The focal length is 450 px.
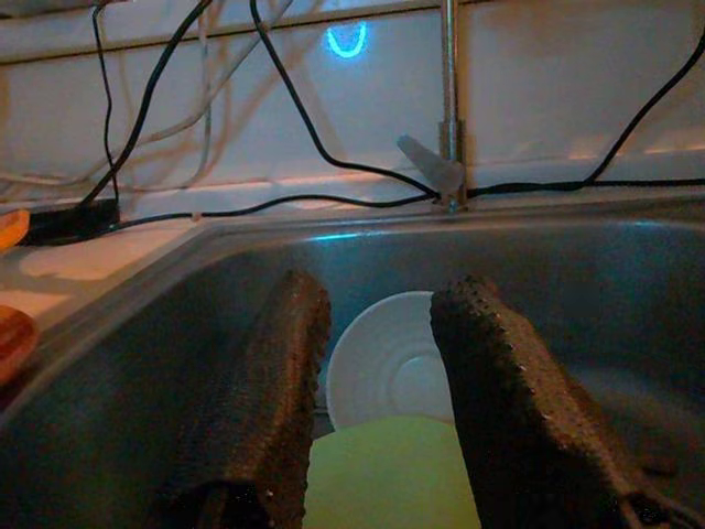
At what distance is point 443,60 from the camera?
406 mm

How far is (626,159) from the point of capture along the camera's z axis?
467mm

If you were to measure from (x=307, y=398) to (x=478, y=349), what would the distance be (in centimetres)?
3.1

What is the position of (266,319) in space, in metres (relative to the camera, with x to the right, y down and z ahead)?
(-0.016, 0.011, 0.079)

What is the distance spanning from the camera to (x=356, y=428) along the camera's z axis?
390 mm

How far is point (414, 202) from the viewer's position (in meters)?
0.497

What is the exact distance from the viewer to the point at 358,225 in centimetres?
45.6

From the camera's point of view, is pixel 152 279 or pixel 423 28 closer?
pixel 152 279

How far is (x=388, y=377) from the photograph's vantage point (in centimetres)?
42.7

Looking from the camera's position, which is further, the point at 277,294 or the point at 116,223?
the point at 116,223

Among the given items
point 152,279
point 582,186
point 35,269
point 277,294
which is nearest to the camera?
point 277,294

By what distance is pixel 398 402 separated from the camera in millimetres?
419

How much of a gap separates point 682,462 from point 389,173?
0.370 metres

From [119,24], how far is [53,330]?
354 mm

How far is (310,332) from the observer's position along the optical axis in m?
0.079

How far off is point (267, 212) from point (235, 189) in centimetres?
4.9

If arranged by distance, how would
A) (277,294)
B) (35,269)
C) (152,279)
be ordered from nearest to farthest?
(277,294) < (152,279) < (35,269)

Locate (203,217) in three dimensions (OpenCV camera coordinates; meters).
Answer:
(-0.181, -0.050, 0.527)

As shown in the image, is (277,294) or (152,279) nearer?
(277,294)

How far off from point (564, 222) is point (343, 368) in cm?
25.6

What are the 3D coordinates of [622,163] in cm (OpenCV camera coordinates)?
(29.3, -10.4, 46.8)

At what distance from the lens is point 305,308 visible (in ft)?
0.278

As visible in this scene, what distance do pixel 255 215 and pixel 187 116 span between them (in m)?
0.138
